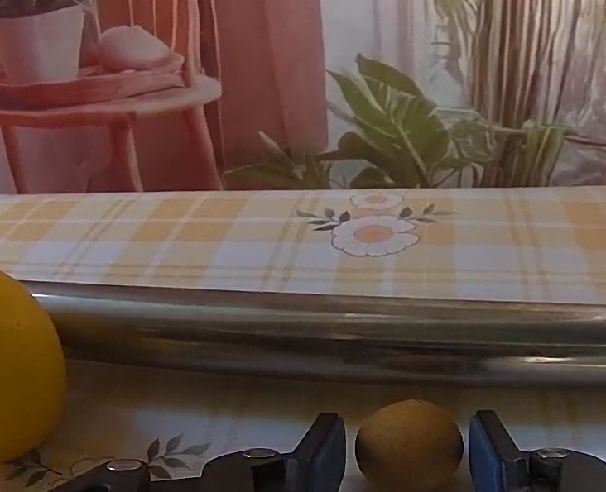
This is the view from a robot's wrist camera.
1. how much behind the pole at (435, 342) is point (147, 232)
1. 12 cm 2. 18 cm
1
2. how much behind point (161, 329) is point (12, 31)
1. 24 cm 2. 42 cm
2
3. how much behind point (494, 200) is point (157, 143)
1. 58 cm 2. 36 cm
2
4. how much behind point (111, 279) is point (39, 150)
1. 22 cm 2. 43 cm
2
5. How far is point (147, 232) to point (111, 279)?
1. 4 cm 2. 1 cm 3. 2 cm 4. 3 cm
1
